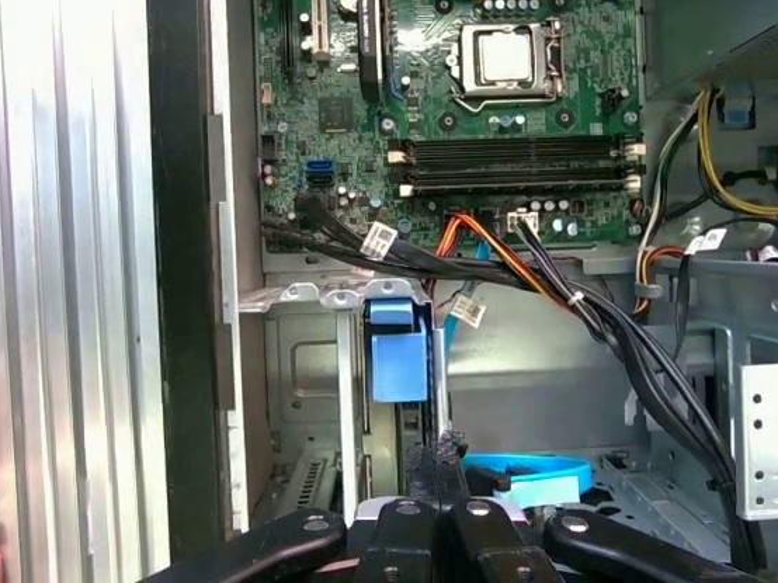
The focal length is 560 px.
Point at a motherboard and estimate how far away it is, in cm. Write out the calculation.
Location: (450, 66)
Opposite edges: (260, 77), (636, 77)
Size in the image = 636 − 260 = 376 px
Actual size ≈ 24.2 cm
Distance = focal length × actual size / size in the image = 560 × 24.2 / 376 = 36.0 cm
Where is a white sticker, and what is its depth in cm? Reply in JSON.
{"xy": [381, 235], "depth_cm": 28.1}
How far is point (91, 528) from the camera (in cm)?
37.2
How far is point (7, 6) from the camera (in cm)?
36.2
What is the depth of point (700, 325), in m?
0.299
